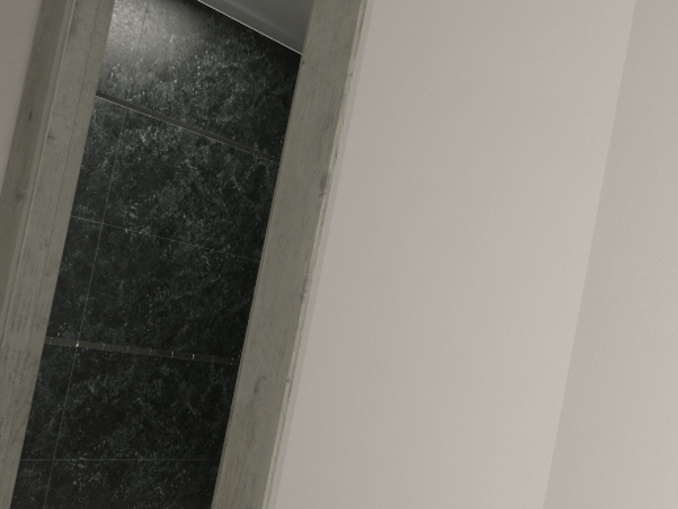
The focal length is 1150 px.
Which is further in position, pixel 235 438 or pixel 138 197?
pixel 138 197

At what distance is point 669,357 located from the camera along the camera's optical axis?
2.44 metres

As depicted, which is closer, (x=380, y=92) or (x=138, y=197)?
(x=380, y=92)

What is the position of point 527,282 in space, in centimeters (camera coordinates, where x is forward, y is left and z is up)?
(273, -44, -7)

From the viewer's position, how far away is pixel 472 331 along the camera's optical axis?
279 centimetres

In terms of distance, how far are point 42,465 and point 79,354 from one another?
52cm

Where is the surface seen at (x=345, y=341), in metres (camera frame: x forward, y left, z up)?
(3.00, -0.02, -0.22)

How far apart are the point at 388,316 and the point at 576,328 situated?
52 cm

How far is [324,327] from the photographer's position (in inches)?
120

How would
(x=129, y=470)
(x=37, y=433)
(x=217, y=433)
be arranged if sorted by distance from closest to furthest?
(x=37, y=433) < (x=129, y=470) < (x=217, y=433)

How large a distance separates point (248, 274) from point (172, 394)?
2.55 ft

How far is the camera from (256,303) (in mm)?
3205

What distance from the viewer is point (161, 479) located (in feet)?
20.4

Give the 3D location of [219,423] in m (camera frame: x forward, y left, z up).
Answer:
(6.51, 0.62, -0.91)

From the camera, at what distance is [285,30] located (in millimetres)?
6295

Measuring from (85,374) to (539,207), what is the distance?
11.4ft

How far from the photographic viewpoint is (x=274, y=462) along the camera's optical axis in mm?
3058

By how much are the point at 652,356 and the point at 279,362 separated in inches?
41.0

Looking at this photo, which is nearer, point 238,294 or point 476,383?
point 476,383

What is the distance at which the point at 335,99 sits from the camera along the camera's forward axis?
313 centimetres

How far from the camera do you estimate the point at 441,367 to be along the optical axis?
2826 millimetres

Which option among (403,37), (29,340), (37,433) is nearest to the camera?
(403,37)

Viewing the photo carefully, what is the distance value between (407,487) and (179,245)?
11.4ft
